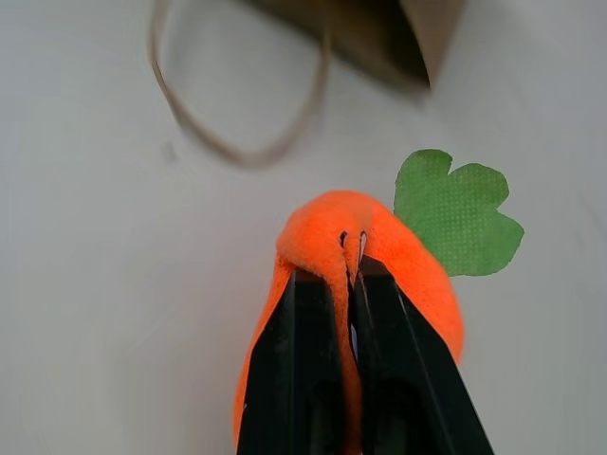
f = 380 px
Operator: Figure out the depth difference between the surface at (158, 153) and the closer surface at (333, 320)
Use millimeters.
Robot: 105
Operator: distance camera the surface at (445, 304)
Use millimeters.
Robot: 98
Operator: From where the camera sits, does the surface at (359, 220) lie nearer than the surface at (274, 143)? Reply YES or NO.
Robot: YES
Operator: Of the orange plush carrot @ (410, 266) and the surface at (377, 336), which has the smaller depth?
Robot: surface at (377, 336)
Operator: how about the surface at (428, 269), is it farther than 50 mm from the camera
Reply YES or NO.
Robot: YES
